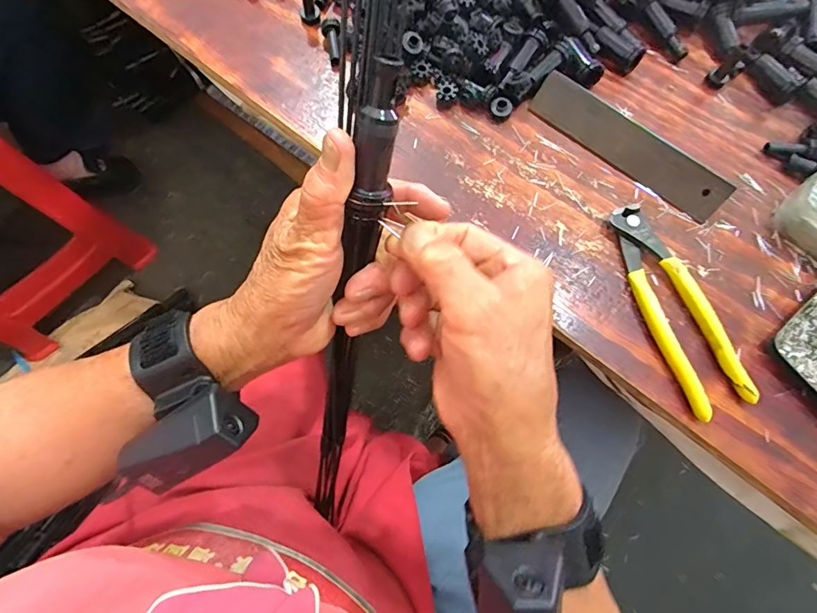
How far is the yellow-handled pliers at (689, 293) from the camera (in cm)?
34.6
